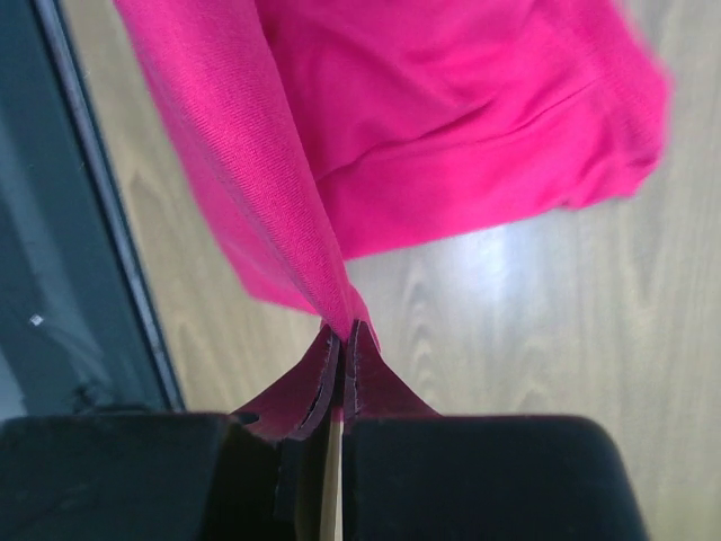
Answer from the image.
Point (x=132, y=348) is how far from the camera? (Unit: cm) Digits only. 33.3
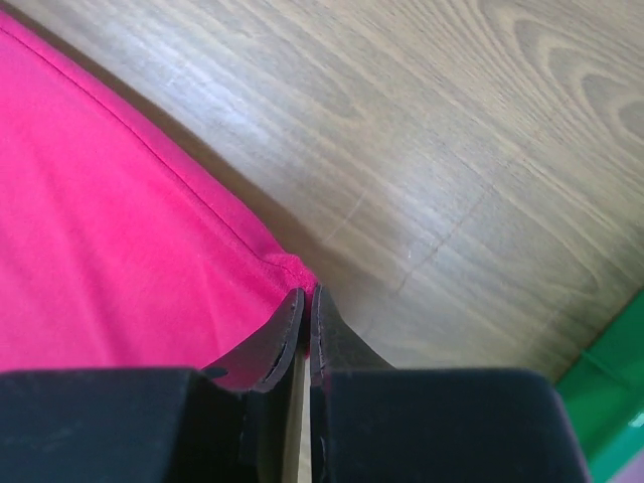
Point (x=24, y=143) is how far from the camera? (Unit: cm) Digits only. 20.0
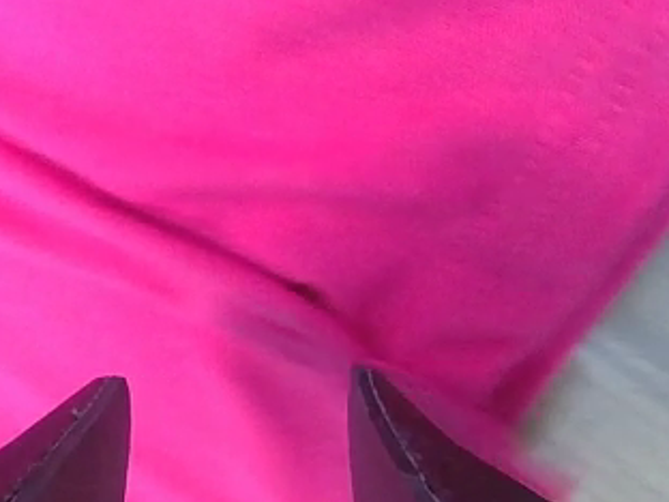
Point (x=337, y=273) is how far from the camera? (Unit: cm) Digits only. 16.4
